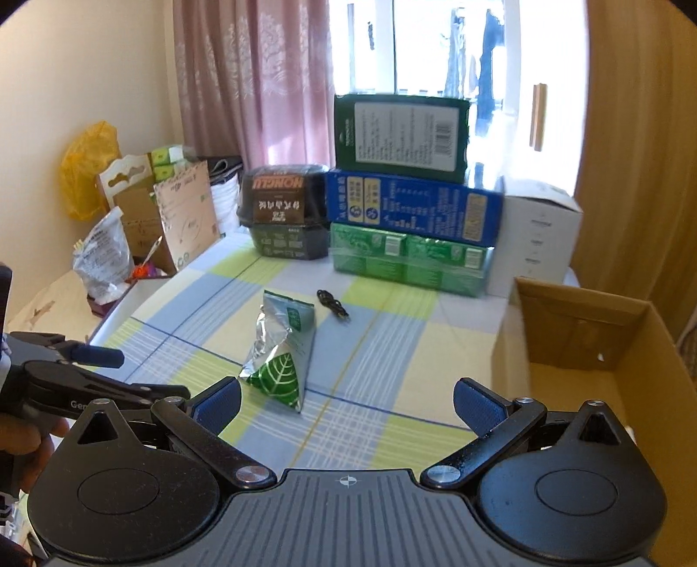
Guess how far point (146, 184) is from the lens. Roughly is fine. Don't use digits. Answer: one hundred fifteen centimetres
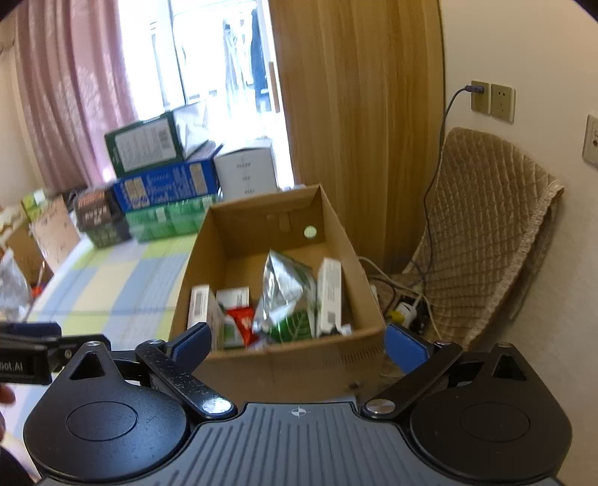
Guess how far point (483, 347) is from the lens. Roughly is fine. Don't use digits. Answer: sixty-eight centimetres
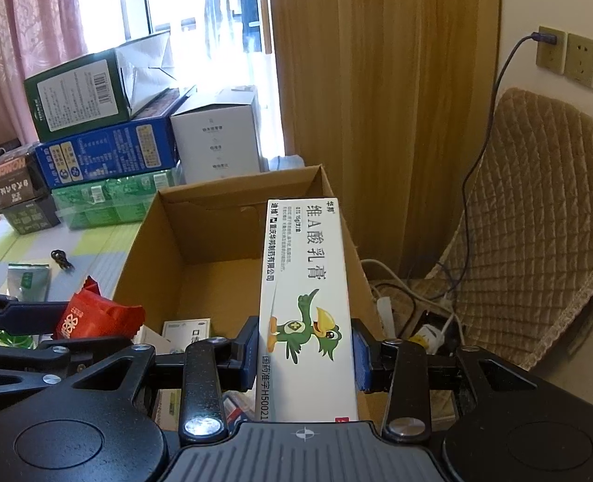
Guess how far point (500, 181) is from the lens. Roughly is fine. Don't use digits. Answer: sixty-two centimetres
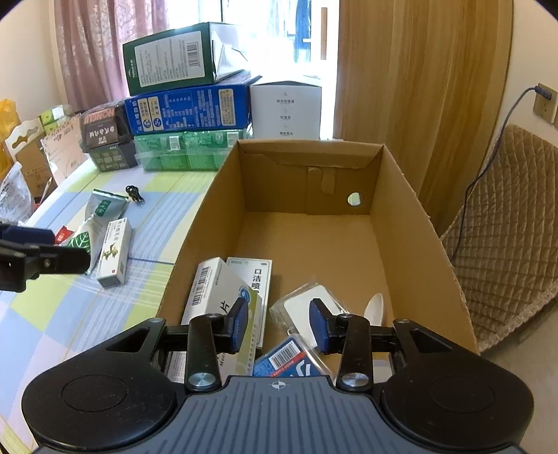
Guess how far point (362, 151) is from the lens. Roughly is fine. Don't use digits. Answer: thirty-four centimetres
